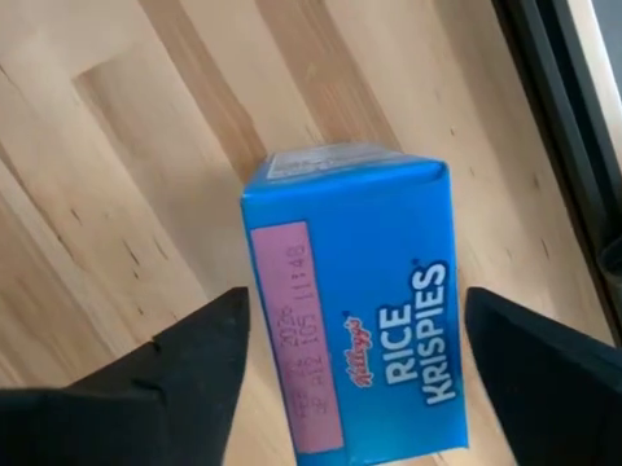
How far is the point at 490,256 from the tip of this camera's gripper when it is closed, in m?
0.142

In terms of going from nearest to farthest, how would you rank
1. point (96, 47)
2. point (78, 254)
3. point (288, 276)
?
point (288, 276), point (96, 47), point (78, 254)

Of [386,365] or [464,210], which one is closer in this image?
[386,365]

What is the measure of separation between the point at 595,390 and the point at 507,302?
0.034m

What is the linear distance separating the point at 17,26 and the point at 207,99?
0.085 metres

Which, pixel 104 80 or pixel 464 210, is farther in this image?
pixel 464 210

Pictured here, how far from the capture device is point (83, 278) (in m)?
0.212

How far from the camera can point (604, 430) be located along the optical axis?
5.9cm

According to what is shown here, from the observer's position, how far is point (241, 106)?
19.8cm

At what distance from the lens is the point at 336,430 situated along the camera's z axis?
0.099 m

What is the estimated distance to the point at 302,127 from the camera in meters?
0.202

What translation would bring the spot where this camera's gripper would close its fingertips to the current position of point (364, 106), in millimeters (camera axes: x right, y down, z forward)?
(12, -79, 93)

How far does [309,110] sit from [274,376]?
0.143 metres

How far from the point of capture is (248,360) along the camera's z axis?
9.06 inches

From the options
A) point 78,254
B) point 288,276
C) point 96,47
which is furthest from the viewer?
point 78,254

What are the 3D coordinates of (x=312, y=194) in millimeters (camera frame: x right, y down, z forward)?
(1, -8, 86)

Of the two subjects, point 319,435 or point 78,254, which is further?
point 78,254

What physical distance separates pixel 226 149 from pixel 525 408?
165 mm

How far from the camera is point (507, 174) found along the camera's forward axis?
21.4 centimetres

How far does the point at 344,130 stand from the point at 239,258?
8.3cm

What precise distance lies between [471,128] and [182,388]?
190 millimetres

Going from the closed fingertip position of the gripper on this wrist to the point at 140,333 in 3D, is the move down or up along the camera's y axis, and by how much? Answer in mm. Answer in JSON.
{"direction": "down", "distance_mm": 34}

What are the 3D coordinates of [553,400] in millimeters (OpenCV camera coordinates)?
(41, 29, 70)

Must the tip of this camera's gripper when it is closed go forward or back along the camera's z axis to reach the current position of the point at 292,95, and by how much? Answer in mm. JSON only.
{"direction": "forward", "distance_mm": 89}

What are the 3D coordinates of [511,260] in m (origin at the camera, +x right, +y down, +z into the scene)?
(0.110, 0.015, 0.226)

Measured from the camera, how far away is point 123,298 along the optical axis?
0.216m

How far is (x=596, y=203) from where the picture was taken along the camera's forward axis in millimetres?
208
